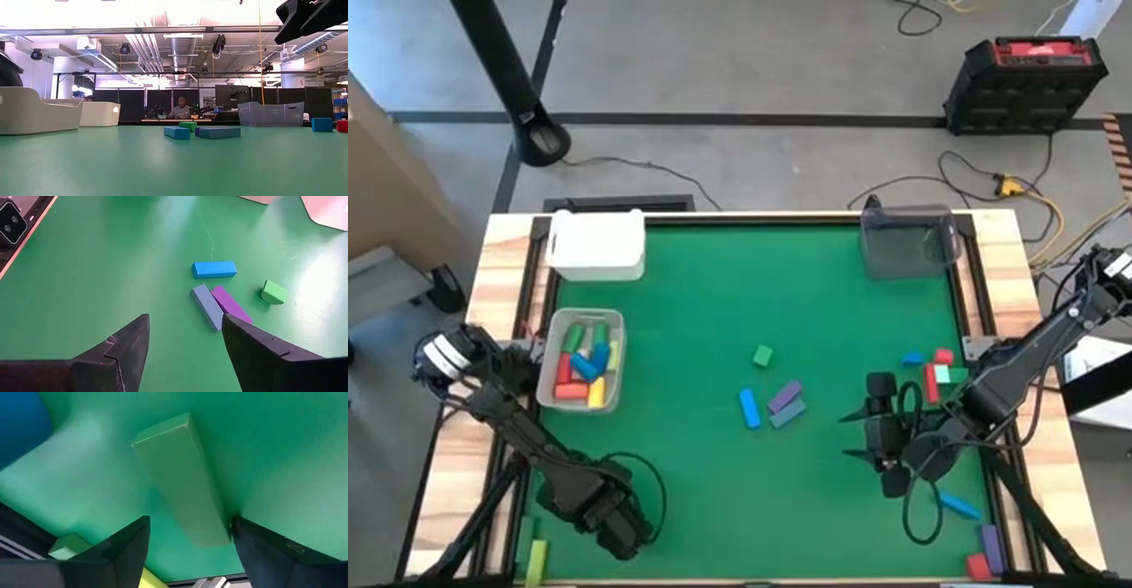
Operator: To point my fingers straight at the green bar at (182, 478), up or down in my image? Format: JSON
Robot: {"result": "up"}
Operator: Along the viewing direction, how far away is the green bar at (182, 478)? Give it in cm. Roughly is fine. Format: JSON
Robot: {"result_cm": 8}
